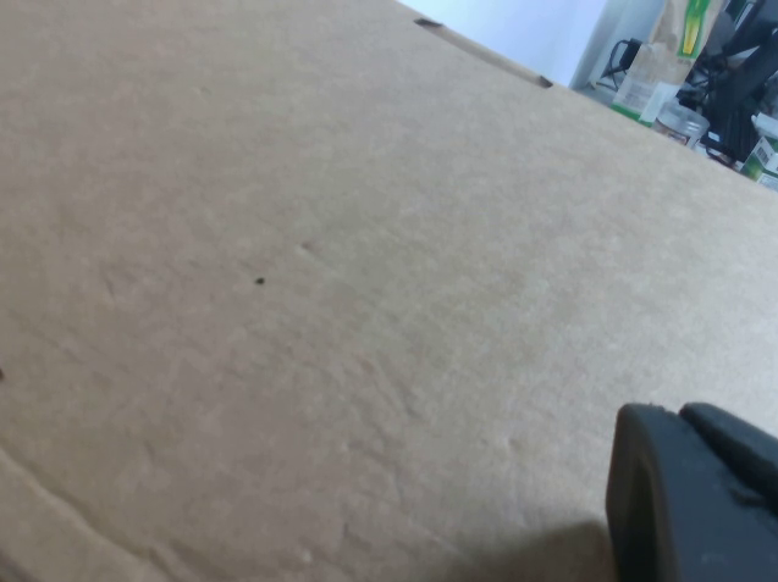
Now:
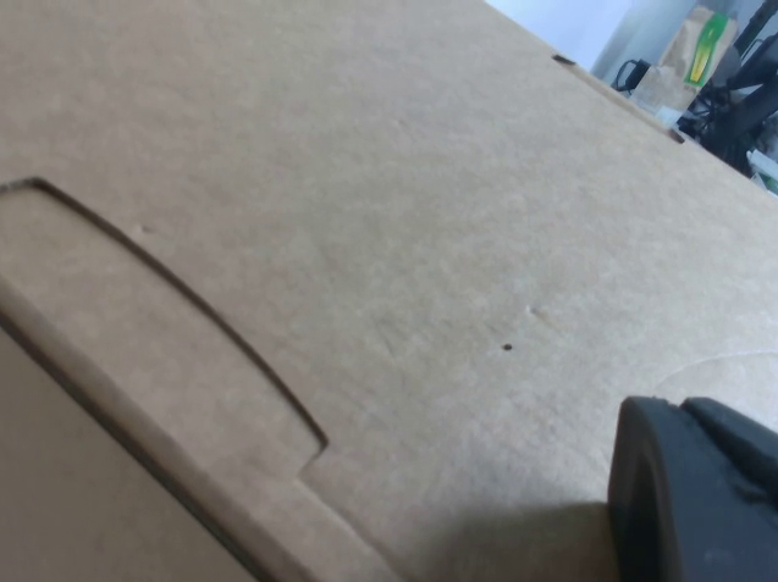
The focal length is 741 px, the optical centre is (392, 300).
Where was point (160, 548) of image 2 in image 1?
out of view
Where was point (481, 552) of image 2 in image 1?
out of view
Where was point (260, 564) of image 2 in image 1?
out of view
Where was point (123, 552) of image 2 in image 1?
out of view
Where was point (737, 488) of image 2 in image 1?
on the gripper
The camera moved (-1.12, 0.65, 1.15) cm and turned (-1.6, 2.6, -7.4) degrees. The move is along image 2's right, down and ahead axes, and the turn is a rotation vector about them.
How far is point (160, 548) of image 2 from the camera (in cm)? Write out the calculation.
In image 1: out of view, so can't triangulate
Depth by eye ≈ 9.3 cm
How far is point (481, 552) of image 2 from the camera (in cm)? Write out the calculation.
In image 1: out of view, so can't triangulate
Depth by eye ≈ 10.3 cm
